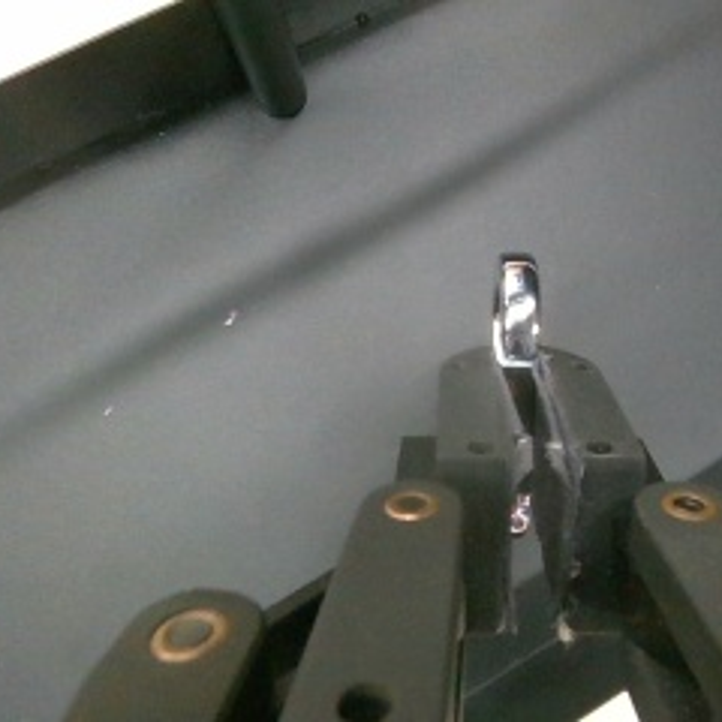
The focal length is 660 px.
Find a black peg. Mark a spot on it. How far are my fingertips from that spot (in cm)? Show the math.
Where the fingertips would meet: at (507, 404), depth ~ 11.4 cm
Black peg: at (260, 58), depth ~ 12.9 cm
Forward = object depth - fingertip depth = 12.9 - 11.4 = 1.5 cm
Right of the fingertips ~ -4.7 cm
Down from the fingertips ~ -6.7 cm
Total distance = sqrt(forward**2 + right**2 + down**2) = sqrt(1.5**2 + (-4.7)**2 + (-6.7)**2) = 8.3 cm
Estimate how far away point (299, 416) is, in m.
0.147
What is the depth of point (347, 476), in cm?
14.7
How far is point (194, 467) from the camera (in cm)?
14.3
